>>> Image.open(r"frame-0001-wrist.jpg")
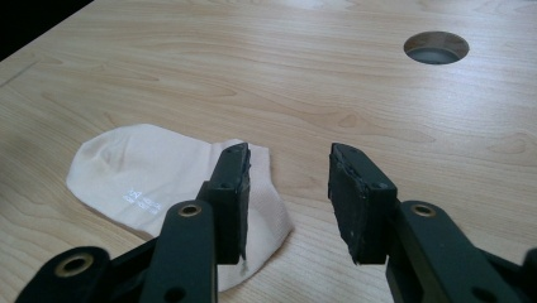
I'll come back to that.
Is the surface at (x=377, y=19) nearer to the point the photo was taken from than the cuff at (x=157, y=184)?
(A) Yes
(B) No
B
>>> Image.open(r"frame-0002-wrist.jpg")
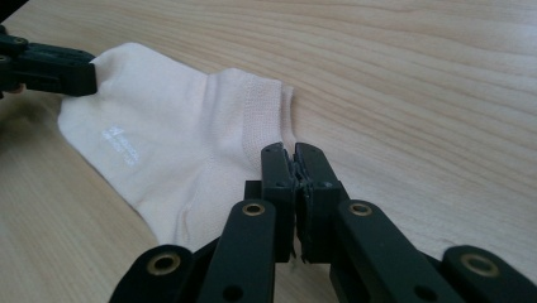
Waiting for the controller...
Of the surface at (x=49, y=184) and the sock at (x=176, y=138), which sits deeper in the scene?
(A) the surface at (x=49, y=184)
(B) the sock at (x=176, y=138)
A
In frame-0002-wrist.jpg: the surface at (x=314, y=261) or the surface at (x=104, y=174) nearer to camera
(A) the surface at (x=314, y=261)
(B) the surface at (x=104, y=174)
A
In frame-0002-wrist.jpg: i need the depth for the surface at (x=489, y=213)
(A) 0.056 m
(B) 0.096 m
B
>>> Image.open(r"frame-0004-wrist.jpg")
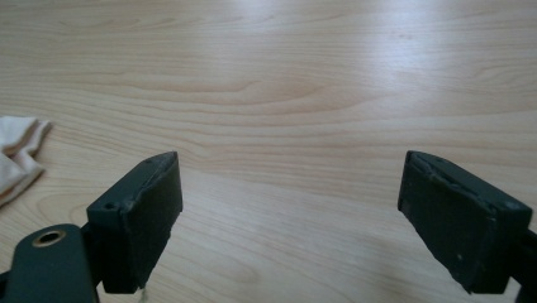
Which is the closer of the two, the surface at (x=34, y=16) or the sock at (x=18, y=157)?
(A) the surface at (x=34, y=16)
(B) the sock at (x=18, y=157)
B
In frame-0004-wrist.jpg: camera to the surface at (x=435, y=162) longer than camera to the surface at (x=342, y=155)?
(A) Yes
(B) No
B
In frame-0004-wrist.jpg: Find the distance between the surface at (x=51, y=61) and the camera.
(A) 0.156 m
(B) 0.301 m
B
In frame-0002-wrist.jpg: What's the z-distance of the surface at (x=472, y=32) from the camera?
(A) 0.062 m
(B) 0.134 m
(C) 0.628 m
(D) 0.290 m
B
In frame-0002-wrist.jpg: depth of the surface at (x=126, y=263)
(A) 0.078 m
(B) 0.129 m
B
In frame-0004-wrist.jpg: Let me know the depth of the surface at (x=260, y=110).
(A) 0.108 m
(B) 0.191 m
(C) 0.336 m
B
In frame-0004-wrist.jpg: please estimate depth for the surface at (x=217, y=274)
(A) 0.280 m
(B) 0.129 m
B
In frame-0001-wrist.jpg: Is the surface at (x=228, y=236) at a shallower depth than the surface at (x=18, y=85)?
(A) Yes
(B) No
A
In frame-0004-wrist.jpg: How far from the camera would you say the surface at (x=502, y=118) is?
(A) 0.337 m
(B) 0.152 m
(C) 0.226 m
B
